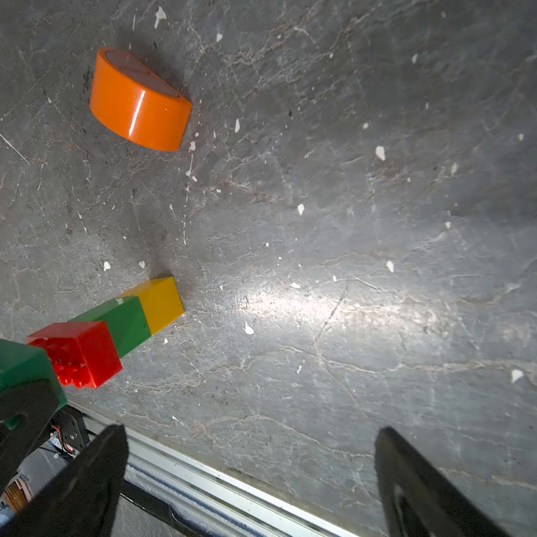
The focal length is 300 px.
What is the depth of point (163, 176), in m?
0.227
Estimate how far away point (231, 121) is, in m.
0.187
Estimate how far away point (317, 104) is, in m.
0.161
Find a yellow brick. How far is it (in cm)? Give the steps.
Position in the image: (158, 295)
Edge pixels: (143, 283), (171, 322)
Apparent size = √((171 - 143)² + (322 - 283)²) = 48 px
True size ≈ 3.7 cm
Distance from the camera = focal length · true size / apparent size = 300 · 3.7 / 48 = 23.1 cm
